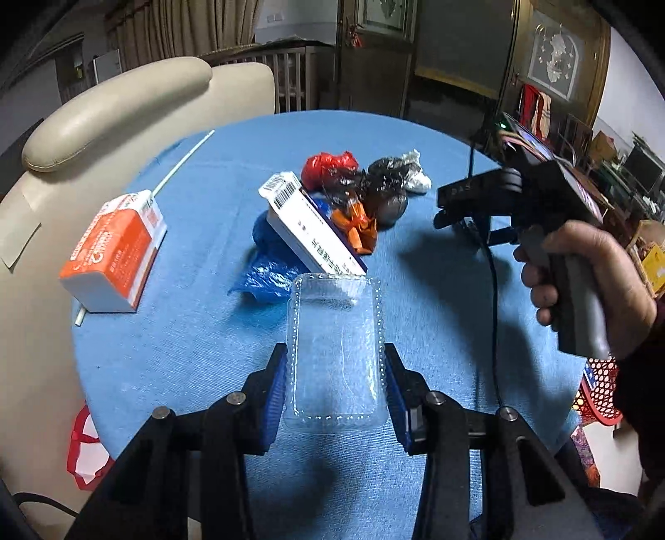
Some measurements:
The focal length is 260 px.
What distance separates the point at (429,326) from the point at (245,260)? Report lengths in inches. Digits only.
8.0

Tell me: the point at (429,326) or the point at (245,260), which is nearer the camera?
point at (429,326)

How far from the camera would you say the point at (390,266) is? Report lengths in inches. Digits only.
10.8

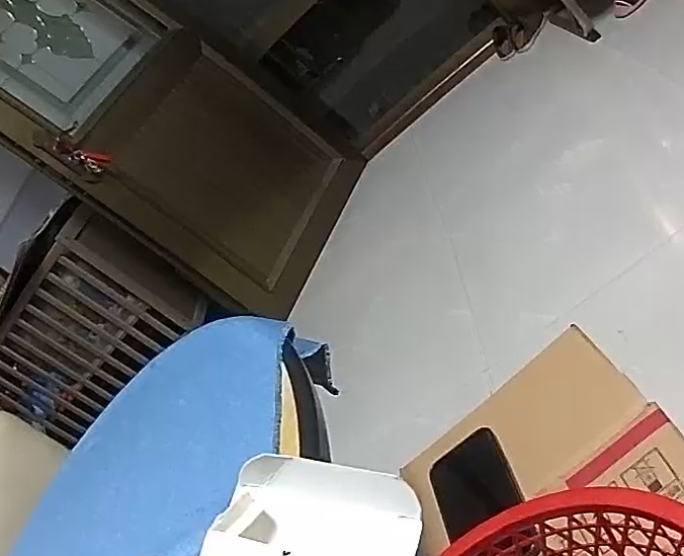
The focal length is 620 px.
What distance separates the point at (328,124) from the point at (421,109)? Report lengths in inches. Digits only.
16.4

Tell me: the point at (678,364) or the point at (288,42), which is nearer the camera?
point at (678,364)

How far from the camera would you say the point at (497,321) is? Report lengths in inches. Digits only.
55.4

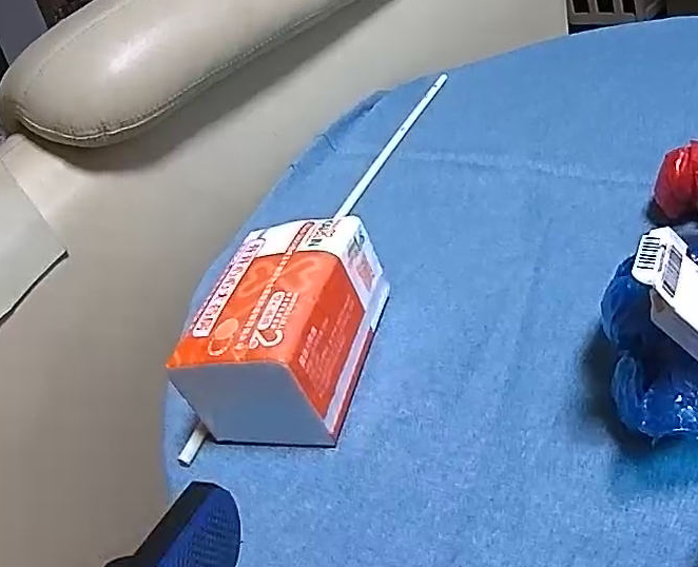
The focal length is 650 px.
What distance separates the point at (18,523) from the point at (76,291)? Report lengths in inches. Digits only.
9.2

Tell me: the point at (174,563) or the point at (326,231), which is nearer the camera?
point at (174,563)

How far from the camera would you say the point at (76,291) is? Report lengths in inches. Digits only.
22.9

